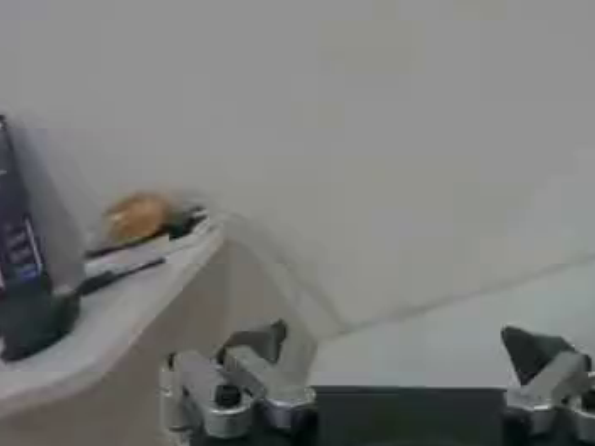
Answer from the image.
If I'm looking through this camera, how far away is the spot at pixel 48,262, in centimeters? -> 80.7 centimeters
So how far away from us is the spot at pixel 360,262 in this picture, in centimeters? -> 74.9 centimeters
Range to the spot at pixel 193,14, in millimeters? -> 710 millimeters
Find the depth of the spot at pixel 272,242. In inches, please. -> 30.4 inches
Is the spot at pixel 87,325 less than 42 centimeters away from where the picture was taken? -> no
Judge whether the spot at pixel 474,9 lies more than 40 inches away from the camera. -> no
